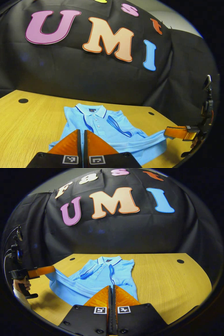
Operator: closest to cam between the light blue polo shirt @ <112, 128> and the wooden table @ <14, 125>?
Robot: the wooden table
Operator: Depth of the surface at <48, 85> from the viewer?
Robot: approx. 17.4in
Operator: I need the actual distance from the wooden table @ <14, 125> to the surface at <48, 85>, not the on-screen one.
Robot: approx. 13.7in
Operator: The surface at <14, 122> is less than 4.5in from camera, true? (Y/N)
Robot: N
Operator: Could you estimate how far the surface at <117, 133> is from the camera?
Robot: approx. 12.2in
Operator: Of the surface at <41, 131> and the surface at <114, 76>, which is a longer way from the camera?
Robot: the surface at <114, 76>
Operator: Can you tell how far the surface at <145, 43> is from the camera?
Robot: approx. 24.6in
